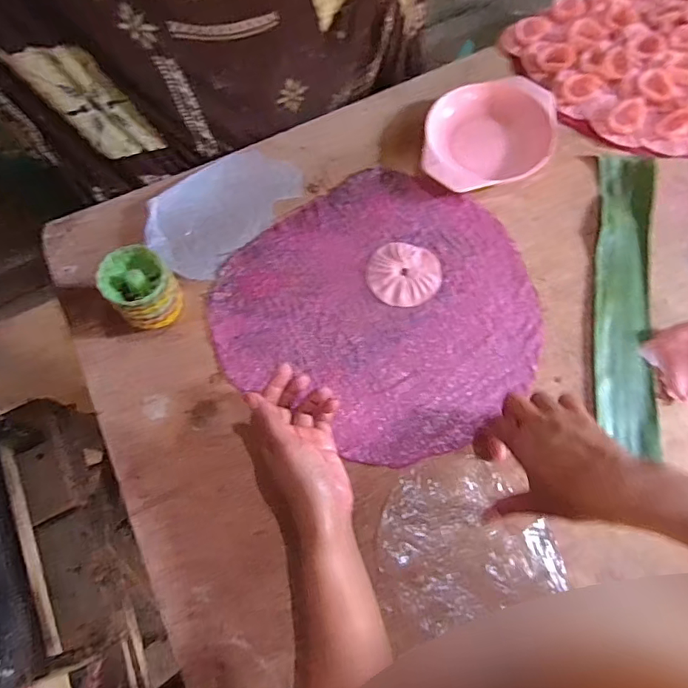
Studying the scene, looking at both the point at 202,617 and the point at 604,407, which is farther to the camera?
the point at 604,407

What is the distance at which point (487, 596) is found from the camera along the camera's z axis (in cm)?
43.9

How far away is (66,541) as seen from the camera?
0.675 meters

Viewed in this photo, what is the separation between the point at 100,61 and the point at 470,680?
2.117 ft

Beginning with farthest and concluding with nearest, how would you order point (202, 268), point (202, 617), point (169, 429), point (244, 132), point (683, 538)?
point (244, 132), point (202, 268), point (169, 429), point (202, 617), point (683, 538)

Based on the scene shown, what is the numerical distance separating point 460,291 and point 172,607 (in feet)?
1.361

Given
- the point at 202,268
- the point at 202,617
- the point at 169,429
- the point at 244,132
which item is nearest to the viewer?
the point at 202,617

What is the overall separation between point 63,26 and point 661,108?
0.673 m

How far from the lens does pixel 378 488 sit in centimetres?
47.0

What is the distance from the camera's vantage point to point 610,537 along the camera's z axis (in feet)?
1.465

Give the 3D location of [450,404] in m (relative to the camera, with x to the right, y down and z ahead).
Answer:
(0.106, 0.060, 0.504)

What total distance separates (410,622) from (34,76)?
0.588m

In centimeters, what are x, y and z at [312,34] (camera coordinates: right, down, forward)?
(-3.6, -35.6, 58.0)

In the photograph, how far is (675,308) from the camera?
541 mm

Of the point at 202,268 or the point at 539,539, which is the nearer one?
the point at 539,539

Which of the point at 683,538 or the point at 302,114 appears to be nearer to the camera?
the point at 683,538

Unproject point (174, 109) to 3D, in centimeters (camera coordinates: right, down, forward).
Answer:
(-18.8, -26.1, 55.9)

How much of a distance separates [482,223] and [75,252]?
0.471 metres

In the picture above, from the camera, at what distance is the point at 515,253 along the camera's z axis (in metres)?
0.573

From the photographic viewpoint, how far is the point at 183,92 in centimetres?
55.3

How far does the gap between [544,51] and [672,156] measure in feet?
0.708

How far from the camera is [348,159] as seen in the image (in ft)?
2.046

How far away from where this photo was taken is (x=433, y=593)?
438 mm
